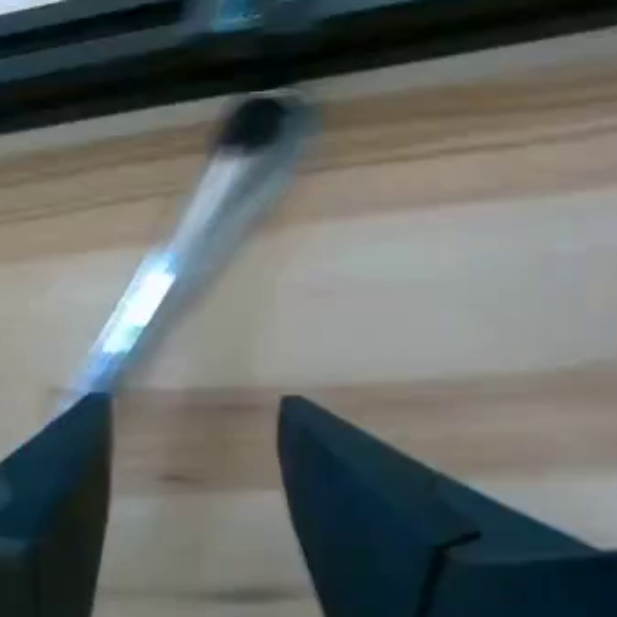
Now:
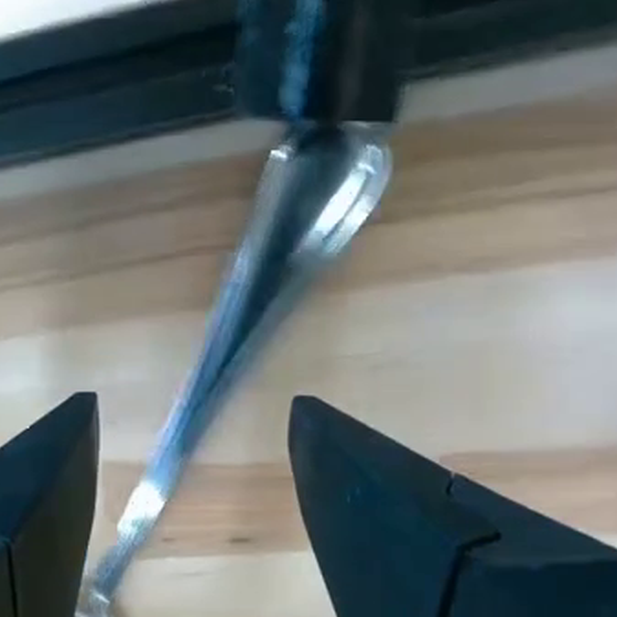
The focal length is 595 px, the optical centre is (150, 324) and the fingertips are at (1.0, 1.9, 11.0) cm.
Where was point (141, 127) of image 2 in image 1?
[116, 73]
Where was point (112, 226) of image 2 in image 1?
[87, 175]
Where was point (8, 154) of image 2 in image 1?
[9, 101]
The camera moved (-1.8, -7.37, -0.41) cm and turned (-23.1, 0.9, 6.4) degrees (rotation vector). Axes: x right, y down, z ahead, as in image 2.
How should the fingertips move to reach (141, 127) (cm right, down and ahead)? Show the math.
In image 1: (116, 73)
Lens distortion: small
With the camera's turn undone = (116, 73) rotated by (23.1, -0.9, -6.4) degrees = (41, -283)
Parallax in y = -283 − 127 = -410 px
Pixels from centre = -283 − 324 = -607 px
Depth = (focal length × move down − pixels from centre × move ahead) ÷ parallax = (595 × (-7.37) − (-607) × (-0.41)) ÷ (-410) = (-4385.15 − 248.87) ÷ (-410) = -4634.02 ÷ (-410) = 11.3 cm
Right of the camera = (x − centre x) × depth ÷ focal length = (141 − 150) × 11.3 ÷ 595 = -0.2 cm
Down from the camera = (y − centre y) × depth ÷ focal length = (127 − 324) × 11.3 ÷ 595 = -3.7 cm
From the fingertips = (right, down, depth) − fingertips = (-0.2, -3.7, 11.3) − (1.0, 1.9, 11.0) = (-1.2, -5.6, 0.3) cm
If I closed now, would that point be between the fingertips? no
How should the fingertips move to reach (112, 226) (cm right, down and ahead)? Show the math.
In image 1: (87, 175)
Lens distortion: small
With the camera's turn undone = (87, 175) rotated by (23.1, -0.9, -6.4) degrees = (28, -116)
Parallax in y = -116 − 226 = -342 px
Pixels from centre = -116 − 324 = -440 px
Depth = (focal length × move down − pixels from centre × move ahead) ÷ parallax = (595 × (-7.37) − (-440) × (-0.41)) ÷ (-342) = (-4385.15 − 180.4) ÷ (-342) = -4565.55 ÷ (-342) = 13.3 cm
Right of the camera = (x − centre x) × depth ÷ focal length = (112 − 150) × 13.3 ÷ 595 = -0.8 cm
Down from the camera = (y − centre y) × depth ÷ focal length = (226 − 324) × 13.3 ÷ 595 = -2.2 cm
From the fingertips = (right, down, depth) − fingertips = (-0.8, -2.2, 13.3) − (1.0, 1.9, 11.0) = (-1.8, -4.1, 2.3) cm
If I closed now, would that point be between the fingertips? no
